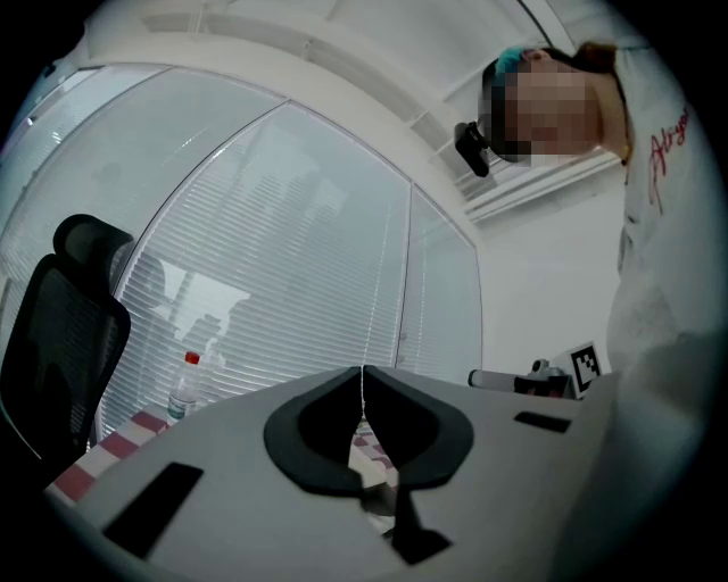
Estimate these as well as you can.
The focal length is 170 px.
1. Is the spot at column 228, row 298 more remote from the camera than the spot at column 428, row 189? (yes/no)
No.
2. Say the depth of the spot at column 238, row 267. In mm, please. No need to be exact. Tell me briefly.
Maybe 496mm.
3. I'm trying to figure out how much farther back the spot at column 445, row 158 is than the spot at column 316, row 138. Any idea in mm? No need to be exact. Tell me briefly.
About 1080mm.
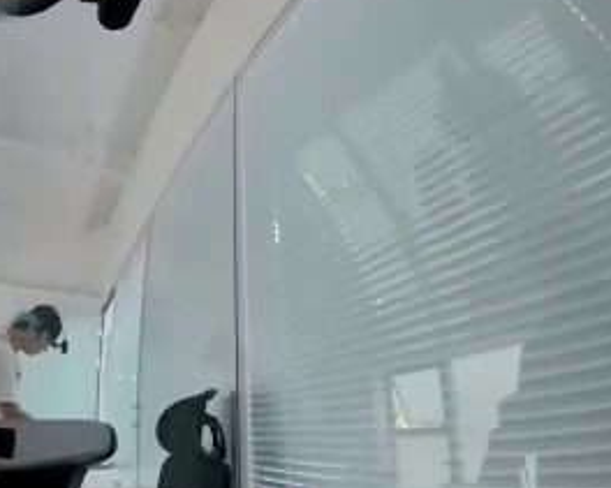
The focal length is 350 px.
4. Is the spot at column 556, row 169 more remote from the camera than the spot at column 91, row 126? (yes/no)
No.
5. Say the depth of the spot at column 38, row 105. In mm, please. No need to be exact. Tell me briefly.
Maybe 2333mm.
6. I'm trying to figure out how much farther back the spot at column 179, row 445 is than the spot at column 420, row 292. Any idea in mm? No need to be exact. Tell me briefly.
About 231mm.
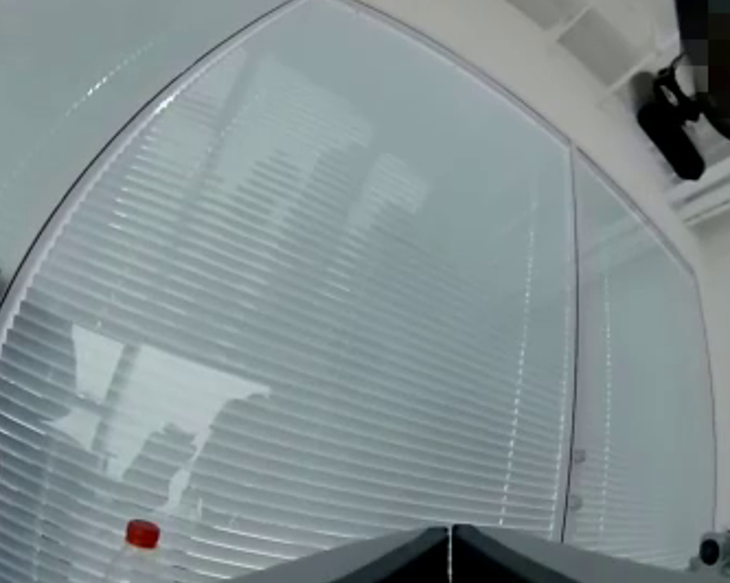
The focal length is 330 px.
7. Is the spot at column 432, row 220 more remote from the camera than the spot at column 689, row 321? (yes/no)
No.
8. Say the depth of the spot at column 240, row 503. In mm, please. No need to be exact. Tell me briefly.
Maybe 413mm.
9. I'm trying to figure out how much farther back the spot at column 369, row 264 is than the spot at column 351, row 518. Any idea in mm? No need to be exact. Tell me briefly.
About 202mm.
